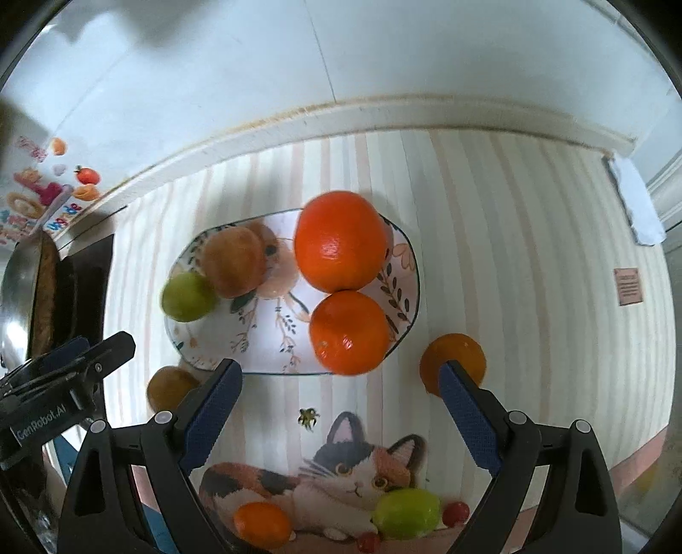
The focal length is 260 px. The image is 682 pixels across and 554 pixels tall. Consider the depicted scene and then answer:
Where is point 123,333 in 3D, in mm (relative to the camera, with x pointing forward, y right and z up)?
(119, -131, -27)

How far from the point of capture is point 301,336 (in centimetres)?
24.1

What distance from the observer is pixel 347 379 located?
23.4 cm

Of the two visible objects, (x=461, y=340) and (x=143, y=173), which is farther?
(x=143, y=173)

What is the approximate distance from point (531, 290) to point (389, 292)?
0.495 feet

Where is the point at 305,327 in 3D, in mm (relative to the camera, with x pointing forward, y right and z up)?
(244, -32, -36)

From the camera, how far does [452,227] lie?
0.806 ft

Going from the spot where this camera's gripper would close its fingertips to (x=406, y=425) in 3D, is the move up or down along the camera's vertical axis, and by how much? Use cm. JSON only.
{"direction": "down", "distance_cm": 8.9}

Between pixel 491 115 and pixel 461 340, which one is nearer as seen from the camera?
pixel 461 340

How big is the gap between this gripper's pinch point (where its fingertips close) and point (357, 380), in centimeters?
11.4

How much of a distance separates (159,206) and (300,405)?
0.364m

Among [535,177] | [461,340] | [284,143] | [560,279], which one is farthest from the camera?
[284,143]

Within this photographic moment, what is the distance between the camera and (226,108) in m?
0.244

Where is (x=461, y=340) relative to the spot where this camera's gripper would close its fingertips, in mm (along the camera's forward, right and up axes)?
(55, 91, -3)

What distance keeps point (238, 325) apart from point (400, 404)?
177mm

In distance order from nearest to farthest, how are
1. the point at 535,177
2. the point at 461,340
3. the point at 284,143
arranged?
the point at 461,340 < the point at 535,177 < the point at 284,143

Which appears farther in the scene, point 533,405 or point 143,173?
point 143,173

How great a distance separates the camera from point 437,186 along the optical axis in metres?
0.258

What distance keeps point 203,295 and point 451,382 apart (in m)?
0.227

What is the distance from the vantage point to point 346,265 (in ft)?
0.611

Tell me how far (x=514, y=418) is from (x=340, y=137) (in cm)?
33.3

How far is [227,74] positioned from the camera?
0.635ft

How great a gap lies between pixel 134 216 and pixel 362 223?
1.379ft

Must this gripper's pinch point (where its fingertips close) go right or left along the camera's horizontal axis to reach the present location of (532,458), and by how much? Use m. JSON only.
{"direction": "right", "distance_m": 0.052}

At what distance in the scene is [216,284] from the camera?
0.726ft

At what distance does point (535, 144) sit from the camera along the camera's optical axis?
246 millimetres

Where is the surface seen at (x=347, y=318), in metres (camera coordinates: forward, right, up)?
(0.178, 0.005, -0.020)
